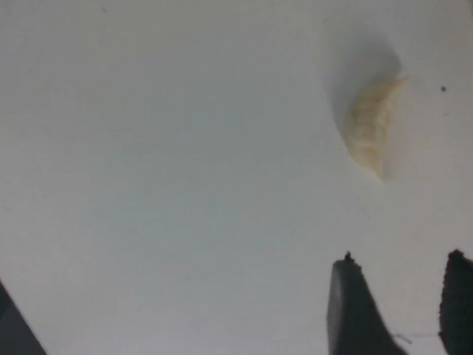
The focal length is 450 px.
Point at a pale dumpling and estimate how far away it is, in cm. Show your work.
Pixel: (371, 110)
Endpoints: (361, 166), (379, 83)
Span in pixels = sqrt((379 - 361)^2 + (166 - 83)^2) = 85 px
Actual span: about 4.7 cm
Distance = focal length * actual span / span in pixels = 450 * 4.7 / 85 = 24.9 cm
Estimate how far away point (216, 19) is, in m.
0.261
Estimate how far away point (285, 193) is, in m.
0.256
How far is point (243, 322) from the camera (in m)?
0.258
